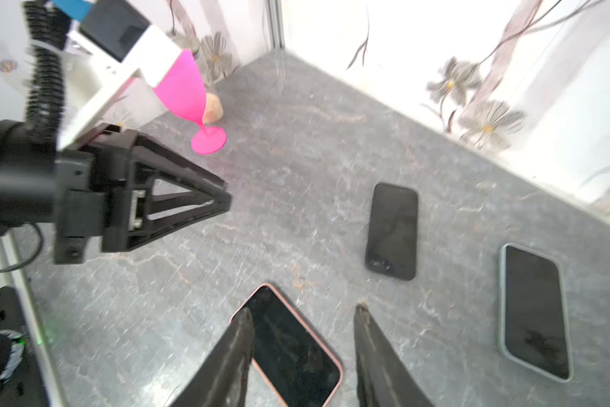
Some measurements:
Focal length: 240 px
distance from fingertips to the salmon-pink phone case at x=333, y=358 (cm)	26.8
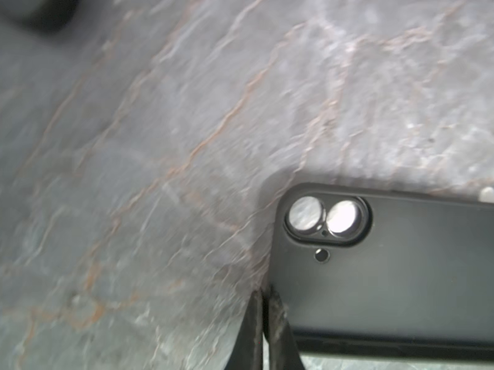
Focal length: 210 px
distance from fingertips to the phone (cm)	7.0
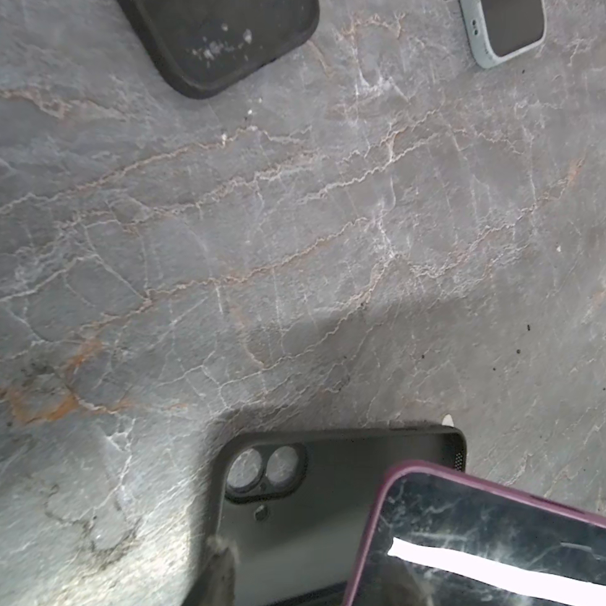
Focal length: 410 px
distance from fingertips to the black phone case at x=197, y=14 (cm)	16.2
